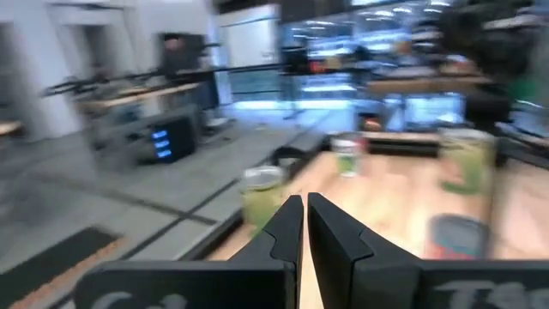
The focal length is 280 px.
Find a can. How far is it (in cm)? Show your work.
Position in the image: (458, 232)
Endpoints: (430, 235), (482, 242)
Size in pixels = sqrt((482 - 430)**2 + (242 - 235)**2) = 52 px
Real size ~ 5.6 cm
Distance = focal length * real size / size in pixels = 280 * 5.6 / 52 = 30.2 cm
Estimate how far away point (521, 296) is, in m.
0.036
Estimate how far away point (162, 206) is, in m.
2.436
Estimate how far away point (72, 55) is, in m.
4.295
